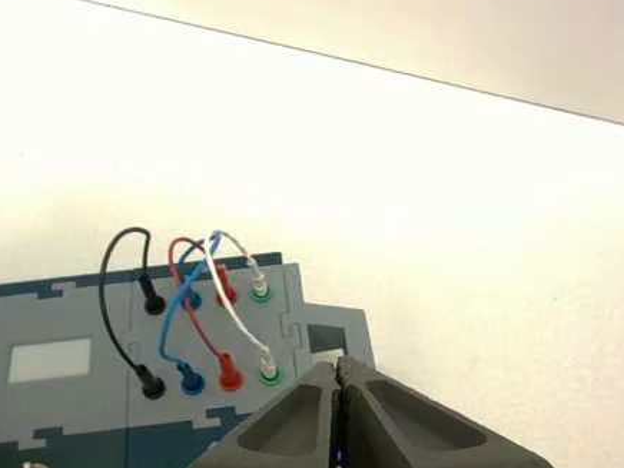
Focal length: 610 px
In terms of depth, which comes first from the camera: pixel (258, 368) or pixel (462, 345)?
pixel (258, 368)
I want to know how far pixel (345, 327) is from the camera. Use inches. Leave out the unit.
15.3
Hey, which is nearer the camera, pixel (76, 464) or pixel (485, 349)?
pixel (76, 464)
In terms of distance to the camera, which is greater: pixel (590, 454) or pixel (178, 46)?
pixel (178, 46)
